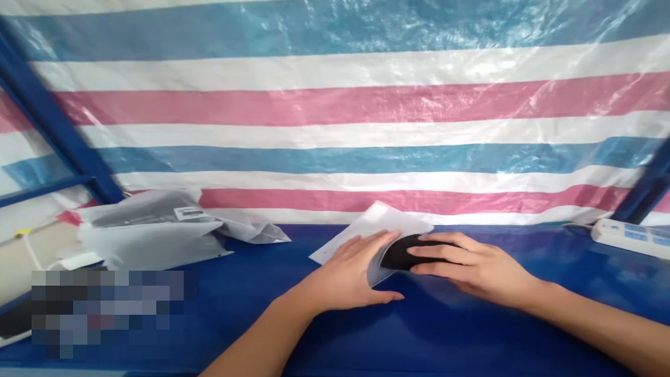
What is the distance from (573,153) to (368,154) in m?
0.38

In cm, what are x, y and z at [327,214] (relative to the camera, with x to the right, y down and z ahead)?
(-1.9, 8.7, 66.5)

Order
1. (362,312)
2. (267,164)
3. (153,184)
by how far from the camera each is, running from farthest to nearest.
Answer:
(153,184) > (267,164) > (362,312)

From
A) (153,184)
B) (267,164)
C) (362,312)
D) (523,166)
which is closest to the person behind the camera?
(362,312)

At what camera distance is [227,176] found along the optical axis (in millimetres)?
647

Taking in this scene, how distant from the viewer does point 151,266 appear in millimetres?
464

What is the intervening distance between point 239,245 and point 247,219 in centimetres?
8.2

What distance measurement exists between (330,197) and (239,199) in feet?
0.76

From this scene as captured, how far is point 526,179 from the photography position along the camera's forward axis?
1.621 feet

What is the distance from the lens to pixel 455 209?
1.834ft

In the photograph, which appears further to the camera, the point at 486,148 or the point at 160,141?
the point at 160,141

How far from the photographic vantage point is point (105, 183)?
63.7 centimetres

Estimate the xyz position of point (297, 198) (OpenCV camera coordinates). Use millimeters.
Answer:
(-88, 34, 656)

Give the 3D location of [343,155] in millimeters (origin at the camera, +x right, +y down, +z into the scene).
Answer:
(20, -86, 554)

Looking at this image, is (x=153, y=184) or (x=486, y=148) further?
(x=153, y=184)

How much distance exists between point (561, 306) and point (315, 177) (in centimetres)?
51.3

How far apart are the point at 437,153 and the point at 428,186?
0.311 ft

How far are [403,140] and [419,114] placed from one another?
6.3 cm

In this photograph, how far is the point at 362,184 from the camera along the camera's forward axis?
1.962ft

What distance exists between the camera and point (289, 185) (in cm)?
63.2

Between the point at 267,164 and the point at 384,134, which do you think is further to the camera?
the point at 267,164

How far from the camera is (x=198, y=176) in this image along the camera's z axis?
25.98 inches

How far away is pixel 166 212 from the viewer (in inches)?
20.05
